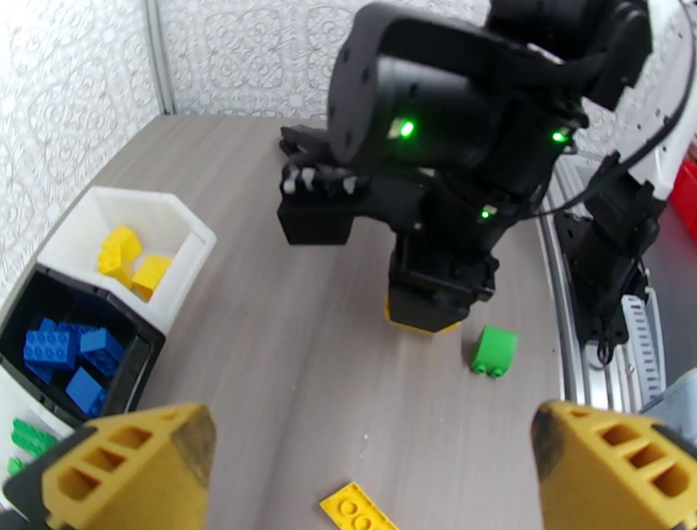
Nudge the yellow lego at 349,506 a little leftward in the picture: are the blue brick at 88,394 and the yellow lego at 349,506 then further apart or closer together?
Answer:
closer together
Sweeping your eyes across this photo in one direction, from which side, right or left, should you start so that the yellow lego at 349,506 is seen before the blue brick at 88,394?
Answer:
right
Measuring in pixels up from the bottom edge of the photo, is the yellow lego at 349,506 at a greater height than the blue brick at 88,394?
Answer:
no
